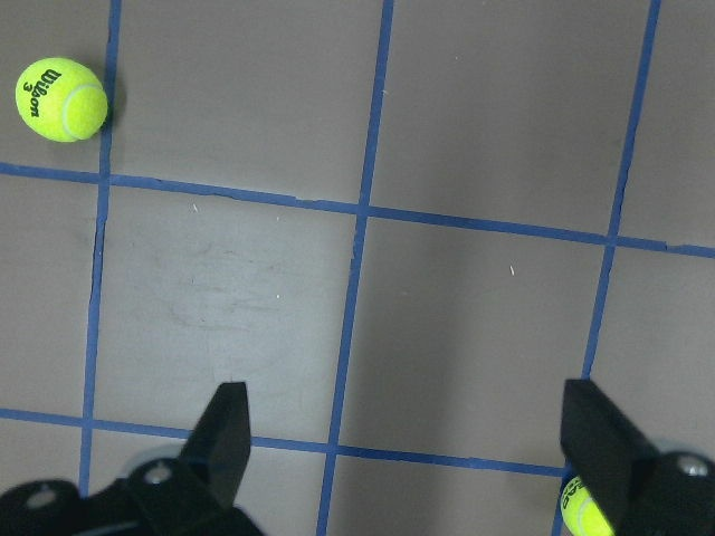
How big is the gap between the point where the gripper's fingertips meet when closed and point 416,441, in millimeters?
379

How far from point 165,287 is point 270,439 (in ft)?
0.581

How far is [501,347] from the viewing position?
1.654 feet

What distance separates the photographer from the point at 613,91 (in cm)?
48.1

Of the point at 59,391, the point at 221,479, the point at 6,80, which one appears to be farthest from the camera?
the point at 59,391

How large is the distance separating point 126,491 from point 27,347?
0.484m

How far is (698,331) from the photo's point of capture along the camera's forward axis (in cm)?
51.0

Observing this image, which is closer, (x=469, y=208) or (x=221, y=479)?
(x=221, y=479)

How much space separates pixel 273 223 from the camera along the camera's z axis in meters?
0.484

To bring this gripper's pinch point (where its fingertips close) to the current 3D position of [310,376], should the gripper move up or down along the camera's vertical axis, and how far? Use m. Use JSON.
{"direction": "down", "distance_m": 0.068}

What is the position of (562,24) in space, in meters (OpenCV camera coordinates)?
(0.178, -0.220, 0.473)

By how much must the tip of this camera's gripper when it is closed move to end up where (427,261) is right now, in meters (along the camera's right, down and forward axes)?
(0.046, -0.043, 0.333)

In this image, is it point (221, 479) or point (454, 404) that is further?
point (454, 404)

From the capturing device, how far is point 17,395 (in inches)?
19.51

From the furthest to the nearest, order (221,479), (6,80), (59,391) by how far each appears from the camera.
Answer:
(59,391) → (6,80) → (221,479)

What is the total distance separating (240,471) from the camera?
0.137 meters

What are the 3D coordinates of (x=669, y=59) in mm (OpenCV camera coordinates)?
(279, -190, 480)

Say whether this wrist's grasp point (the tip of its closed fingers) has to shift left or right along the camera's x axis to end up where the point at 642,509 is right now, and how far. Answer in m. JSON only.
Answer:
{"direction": "right", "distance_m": 0.032}

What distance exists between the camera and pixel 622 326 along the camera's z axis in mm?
506

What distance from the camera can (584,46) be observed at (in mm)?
476

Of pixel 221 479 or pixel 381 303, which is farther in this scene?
pixel 381 303

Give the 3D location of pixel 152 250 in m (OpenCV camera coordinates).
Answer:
(-0.198, -0.014, 0.483)

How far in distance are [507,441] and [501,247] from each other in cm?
19.3

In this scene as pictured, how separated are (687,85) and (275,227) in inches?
15.93

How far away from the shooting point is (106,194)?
47.6cm

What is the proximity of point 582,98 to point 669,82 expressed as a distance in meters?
0.083

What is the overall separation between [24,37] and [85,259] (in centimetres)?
20.2
